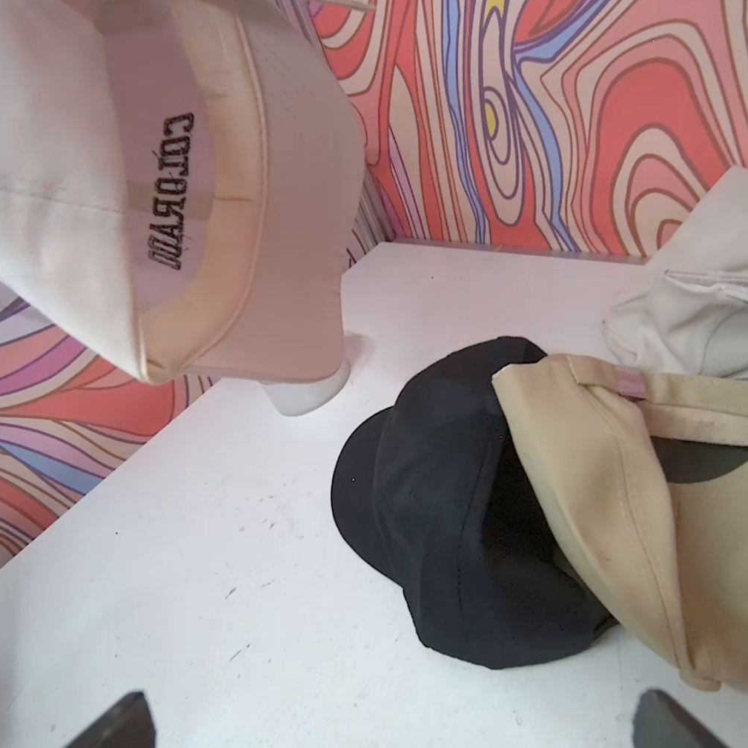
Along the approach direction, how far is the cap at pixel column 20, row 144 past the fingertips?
4.3 inches or so.
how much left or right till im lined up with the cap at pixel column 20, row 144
4.6 inches to the left, more or less.
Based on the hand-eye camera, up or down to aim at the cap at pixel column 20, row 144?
Up, toward the cap at pixel column 20, row 144.
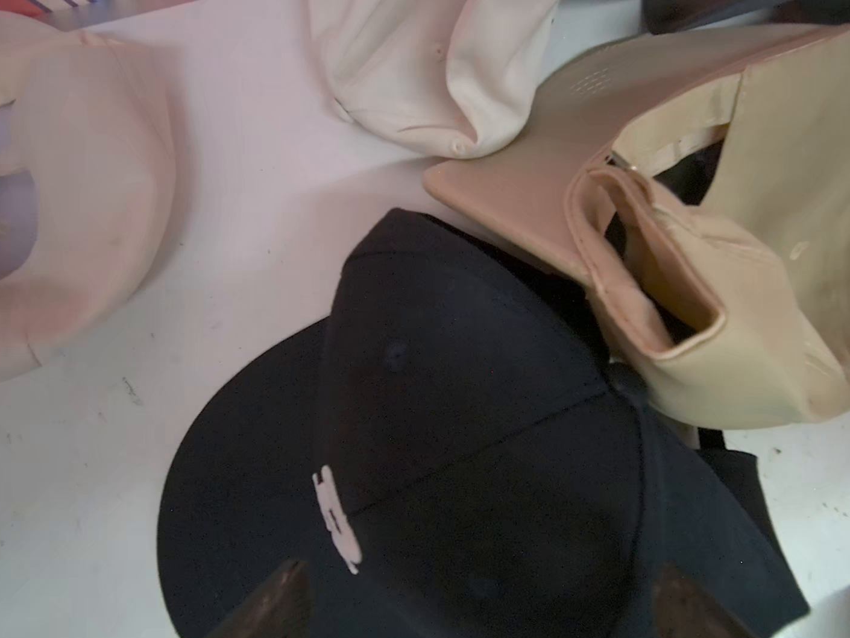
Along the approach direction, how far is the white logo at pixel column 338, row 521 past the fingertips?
0.9 inches or so.
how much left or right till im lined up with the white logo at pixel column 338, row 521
1.6 inches to the left, more or less.
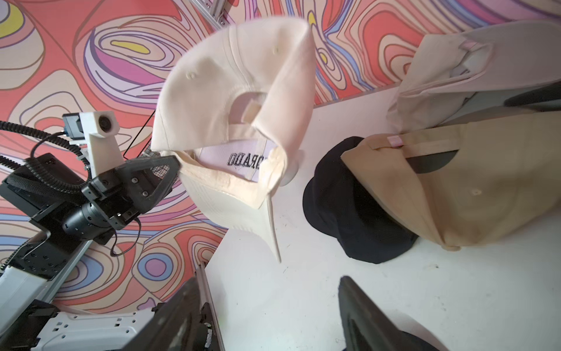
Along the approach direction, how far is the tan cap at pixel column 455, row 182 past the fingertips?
6.3 inches or so.
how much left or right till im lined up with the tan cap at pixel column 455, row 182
9.1 inches to the right, more or less.
